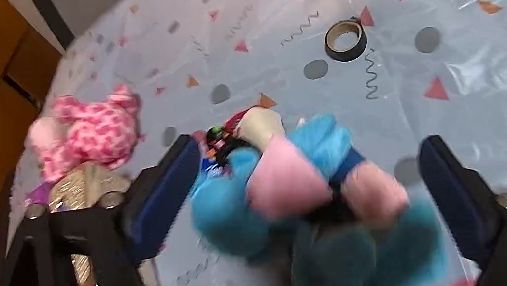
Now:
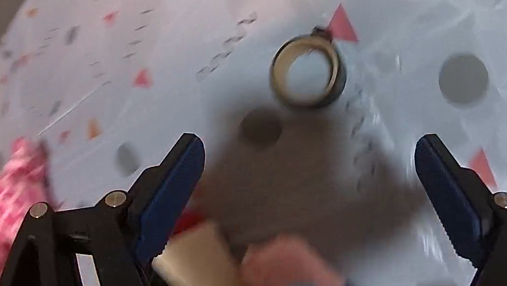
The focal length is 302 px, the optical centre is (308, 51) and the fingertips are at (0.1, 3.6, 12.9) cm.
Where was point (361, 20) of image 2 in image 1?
[377, 14]
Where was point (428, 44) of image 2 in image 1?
[411, 24]
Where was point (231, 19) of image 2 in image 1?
[304, 14]
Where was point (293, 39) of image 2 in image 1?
[339, 22]
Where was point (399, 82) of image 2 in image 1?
[394, 44]
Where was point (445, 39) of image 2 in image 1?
[421, 22]
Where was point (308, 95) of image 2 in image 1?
[345, 49]
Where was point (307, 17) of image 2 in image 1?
[347, 12]
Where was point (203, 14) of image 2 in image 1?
[286, 11]
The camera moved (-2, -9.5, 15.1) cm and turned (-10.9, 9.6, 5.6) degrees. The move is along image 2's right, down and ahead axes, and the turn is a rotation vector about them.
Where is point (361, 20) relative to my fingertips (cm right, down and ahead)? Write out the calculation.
Match in image 1: (377, 14)
Lens distortion: small
With the camera's turn undone = (377, 14) rotated by (10.9, -9.6, -5.6) degrees = (320, -49)
Disparity in y = -49 − 20 = -69 px
Pixels from centre = -49 − 51 = -100 px
Depth = (focal length × move down − pixels from centre × move ahead) / disparity = (302 × (-9.5) − (-100) × 15.1) / (-69) = (-2869 − (-1510)) / (-69) = -1359 / (-69) = 19.7 cm
Right of the camera = (x − centre x) × depth / focal length = (361 − 308) × 19.7 / 302 = 3.5 cm
Down from the camera = (y − centre y) × depth / focal length = (20 − 51) × 19.7 / 302 = -2.0 cm
From the fingertips = (right, down, depth) − fingertips = (3.5, -2.0, 19.7) − (0.1, 3.6, 12.9) = (3.4, -5.6, 6.8) cm
Between the fingers? no
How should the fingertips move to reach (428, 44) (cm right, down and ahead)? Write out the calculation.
Match in image 1: (411, 24)
Lens distortion: small
With the camera's turn undone = (411, 24) rotated by (10.9, -9.6, -5.6) degrees = (354, -41)
Disparity in y = -41 − 44 = -85 px
Pixels from centre = -41 − 51 = -92 px
Depth = (focal length × move down − pixels from centre × move ahead) / disparity = (302 × (-9.5) − (-92) × 15.1) / (-85) = (-2869 − (-1389.2)) / (-85) = -1479.8 / (-85) = 17.4 cm
Right of the camera ≈ 7.3 cm
Down from the camera ≈ -0.4 cm
From the fingertips = (right, down, depth) − fingertips = (7.3, -0.4, 17.4) − (0.1, 3.6, 12.9) = (7.2, -4.0, 4.5) cm
Between the fingers? no
